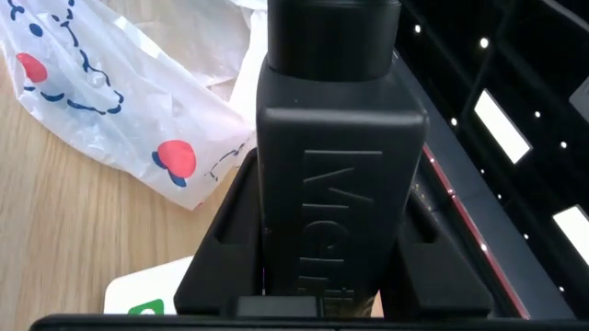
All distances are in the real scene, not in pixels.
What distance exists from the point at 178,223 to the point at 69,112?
106 mm

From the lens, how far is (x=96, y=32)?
15.6cm

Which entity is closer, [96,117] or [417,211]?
[417,211]

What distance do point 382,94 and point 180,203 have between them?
182 millimetres

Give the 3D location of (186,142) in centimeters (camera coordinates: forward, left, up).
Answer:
(19.0, 6.8, 1.5)

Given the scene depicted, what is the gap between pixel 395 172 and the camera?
60 millimetres

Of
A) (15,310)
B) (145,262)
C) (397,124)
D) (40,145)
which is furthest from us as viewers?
(145,262)

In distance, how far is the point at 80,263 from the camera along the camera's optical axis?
13.6 cm

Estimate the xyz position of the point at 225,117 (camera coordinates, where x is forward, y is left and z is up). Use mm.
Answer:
(217, 50, 35)

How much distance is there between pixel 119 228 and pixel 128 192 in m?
0.027

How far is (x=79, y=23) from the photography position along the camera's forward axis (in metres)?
0.150

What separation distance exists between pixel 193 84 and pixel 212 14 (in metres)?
0.205

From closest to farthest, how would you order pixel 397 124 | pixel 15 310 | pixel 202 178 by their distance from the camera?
pixel 397 124 < pixel 15 310 < pixel 202 178

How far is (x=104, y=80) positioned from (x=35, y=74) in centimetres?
2.8

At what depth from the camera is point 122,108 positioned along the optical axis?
6.44 inches

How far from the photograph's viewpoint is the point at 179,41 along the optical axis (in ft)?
1.181

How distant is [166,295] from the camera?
0.132 metres

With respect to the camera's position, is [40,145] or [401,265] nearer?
[401,265]

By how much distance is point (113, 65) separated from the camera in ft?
0.529

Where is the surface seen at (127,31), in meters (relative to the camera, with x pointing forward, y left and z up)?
(0.175, 0.097, 0.079)

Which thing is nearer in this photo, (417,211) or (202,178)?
(417,211)

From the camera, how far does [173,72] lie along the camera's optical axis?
0.192 meters

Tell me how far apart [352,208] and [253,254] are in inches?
1.06
